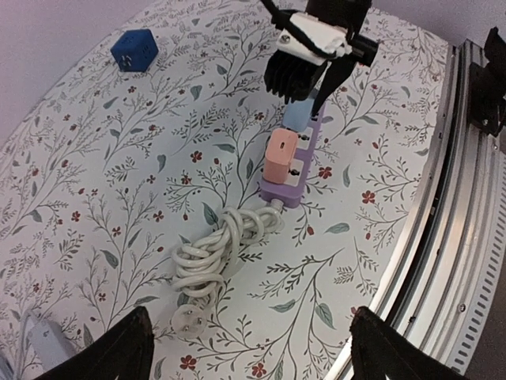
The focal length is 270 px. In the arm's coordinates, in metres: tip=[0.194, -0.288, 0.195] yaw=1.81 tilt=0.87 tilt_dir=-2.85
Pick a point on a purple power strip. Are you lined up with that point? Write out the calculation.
Purple power strip: pixel (290, 189)
Going straight down, the gripper lands at: (261, 311)
Offset right in the image ~ 0.033 m
Offset up in the image ~ 0.129 m
Image right, in the arm's axes = (cos(yaw), sin(yaw)) = (cos(1.81), sin(1.81)) = (-0.237, 0.972)
Image up, in the arm's axes = (-sin(yaw), cos(yaw)) = (-0.972, -0.237)
Move = offset right * image right + offset up * image up = 0.033 * (-0.237, 0.972) + 0.129 * (-0.972, -0.237) = (-0.133, 0.002) m
Goal = tip + move = (0.194, -0.288) + (-0.133, 0.002) = (0.061, -0.286) m
Length of the move = sqrt((-0.133)**2 + 0.002**2) = 0.133 m
Lined up (within 0.02 m)? 0.133 >= 0.02, so no
